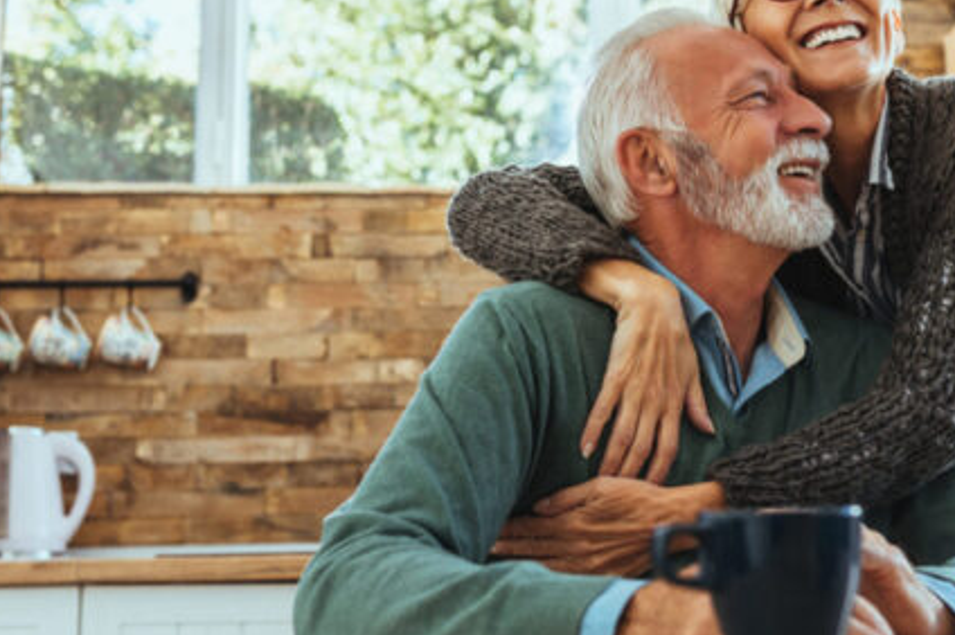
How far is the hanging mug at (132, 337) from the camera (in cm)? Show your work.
Edges: (129, 303), (129, 368)
True size: about 15.5 cm
Apparent size = 368 - 303 = 65 px
Focal length: about 1390 px
Distance = focal length * true size / apparent size = 1390 * 15.5 / 65 = 331.5 cm
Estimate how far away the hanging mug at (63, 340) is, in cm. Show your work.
Edges: (26, 344), (92, 345)
True size: about 15.4 cm
Apparent size = sqrt((92 - 26)^2 + (345 - 344)^2) = 66 px
Distance = focal length * true size / apparent size = 1390 * 15.4 / 66 = 324.3 cm
